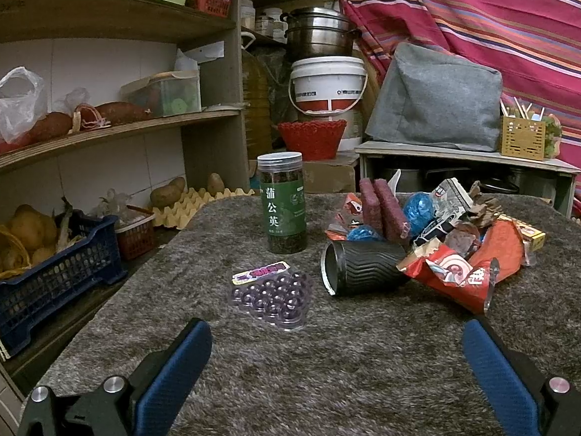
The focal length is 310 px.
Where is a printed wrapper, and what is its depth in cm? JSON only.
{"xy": [433, 264], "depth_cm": 26.0}
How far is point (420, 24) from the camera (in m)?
1.031
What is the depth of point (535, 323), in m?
0.236
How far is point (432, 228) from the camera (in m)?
0.342
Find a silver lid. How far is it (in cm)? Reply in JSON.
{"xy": [284, 161], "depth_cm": 36.6}
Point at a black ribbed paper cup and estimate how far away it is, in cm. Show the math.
Position in the image: (353, 266)
Opposite edges: (362, 241), (366, 292)
Span in pixels = √((366 - 362)² + (292 - 241)²) = 51 px
Actual span ≈ 5.0 cm
Distance = focal length × actual span / span in pixels = 310 × 5.0 / 51 = 30.4 cm
